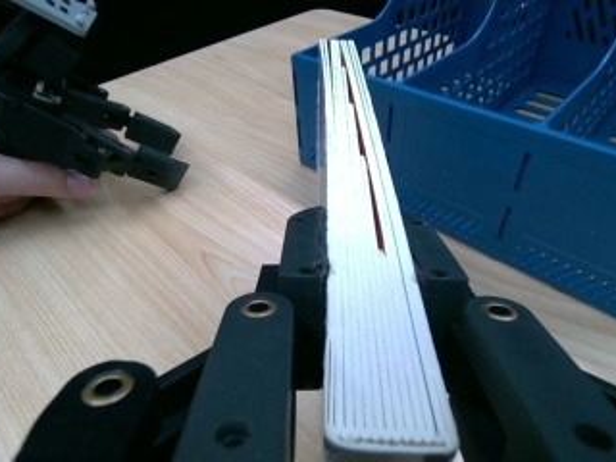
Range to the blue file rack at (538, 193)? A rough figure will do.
roughly 0.21 m
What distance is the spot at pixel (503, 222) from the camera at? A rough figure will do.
roughly 0.24 m
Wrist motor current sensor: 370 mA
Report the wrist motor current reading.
The wrist motor current is 370 mA.
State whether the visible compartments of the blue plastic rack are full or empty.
Empty
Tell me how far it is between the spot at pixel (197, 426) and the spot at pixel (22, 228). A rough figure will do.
roughly 0.33 m
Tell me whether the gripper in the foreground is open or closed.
Closed around an object
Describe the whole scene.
A black gripper in the foreground holds a pale, layered object that looks like a book or a stack of thin sheets above a light wood-grain table. A blue plastic rack with perforated compartments stands on the right. On the left, another black gripper is visible with part of a person's hand beside it.
